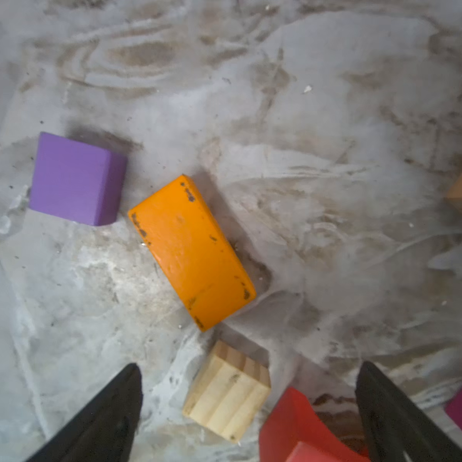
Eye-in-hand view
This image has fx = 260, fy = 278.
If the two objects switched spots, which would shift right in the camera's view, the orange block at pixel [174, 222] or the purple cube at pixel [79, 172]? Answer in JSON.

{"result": "the purple cube"}

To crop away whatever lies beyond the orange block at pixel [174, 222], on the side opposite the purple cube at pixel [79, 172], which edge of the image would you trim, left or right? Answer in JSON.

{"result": "right"}

